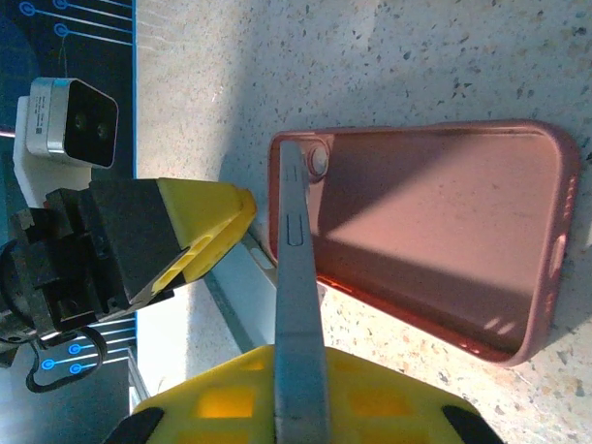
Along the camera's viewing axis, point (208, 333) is 34.2 cm out.
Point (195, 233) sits 17.3 cm from the camera.
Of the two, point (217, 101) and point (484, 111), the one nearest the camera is point (484, 111).
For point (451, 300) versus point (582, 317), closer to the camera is point (582, 317).
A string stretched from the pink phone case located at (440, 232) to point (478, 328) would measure 3.6 cm.
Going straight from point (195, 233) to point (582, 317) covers 14.4 cm.
